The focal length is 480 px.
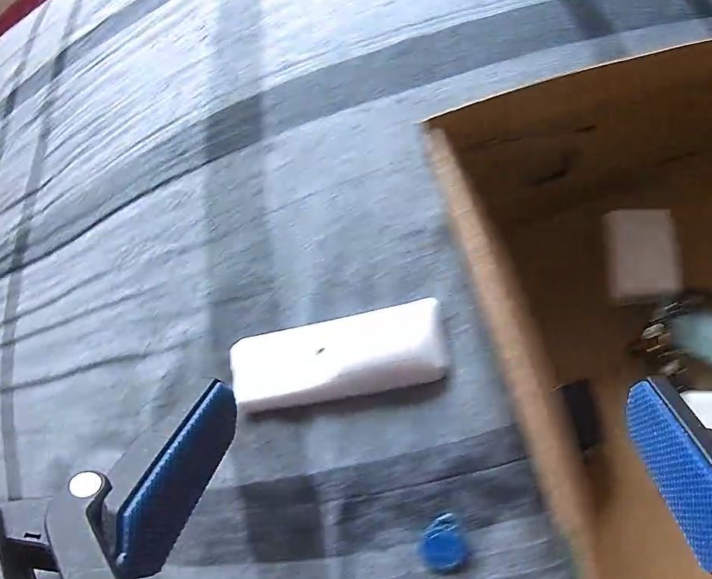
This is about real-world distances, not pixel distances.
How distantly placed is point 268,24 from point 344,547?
1.437ft

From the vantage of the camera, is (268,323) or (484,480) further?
(268,323)

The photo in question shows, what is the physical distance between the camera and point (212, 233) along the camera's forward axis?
344 millimetres

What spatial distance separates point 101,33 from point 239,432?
1.796ft

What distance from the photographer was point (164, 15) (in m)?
0.47

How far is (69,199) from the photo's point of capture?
42.9cm

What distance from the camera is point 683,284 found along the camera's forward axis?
22.9cm

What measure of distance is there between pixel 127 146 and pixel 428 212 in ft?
1.02

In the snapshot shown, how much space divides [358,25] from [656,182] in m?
0.28

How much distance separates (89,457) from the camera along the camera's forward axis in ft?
1.08

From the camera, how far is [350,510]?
25.6 centimetres

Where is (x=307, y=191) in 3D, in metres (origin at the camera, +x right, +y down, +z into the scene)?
(-0.035, -0.067, 0.327)

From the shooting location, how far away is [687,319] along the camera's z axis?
206 millimetres

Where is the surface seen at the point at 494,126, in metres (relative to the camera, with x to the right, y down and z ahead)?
(0.060, -0.072, 0.194)

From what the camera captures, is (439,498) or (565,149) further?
(439,498)

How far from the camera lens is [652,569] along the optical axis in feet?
0.62

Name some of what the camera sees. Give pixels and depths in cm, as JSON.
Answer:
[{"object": "plaid blanket", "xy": [203, 83], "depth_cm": 40.3}, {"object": "small blue round tag", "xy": [445, 541], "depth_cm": 23.2}, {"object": "long white block", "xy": [338, 362], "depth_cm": 27.0}]

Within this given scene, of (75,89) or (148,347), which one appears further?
(75,89)
